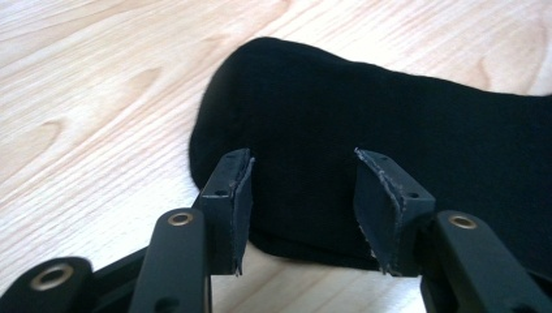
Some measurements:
> What's the z-distance of the sock at pixel 363,118 from the camera (inches)? Answer in JSON.
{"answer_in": 4.3}
> How far from the camera would you say the spot at 483,14 is (inches)? Answer in JSON.
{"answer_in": 6.2}
> Estimate depth: the spot at 526,189. Use inches. Answer in JSON.
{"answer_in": 4.2}
> Camera distance of the spot at 238,290 (inches)? Answer in JSON.
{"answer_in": 3.9}
> Work out which of the spot at 202,69 and the spot at 333,265 is closer to the camera. Answer in JSON.
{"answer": "spot at 333,265"}
> Guess how far the spot at 356,90 is from the lens. Use inches. Answer in JSON.
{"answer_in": 4.6}
> Find the distance between the spot at 96,265 and the spot at 238,290. Use inches. Answer in JSON.
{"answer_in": 2.1}
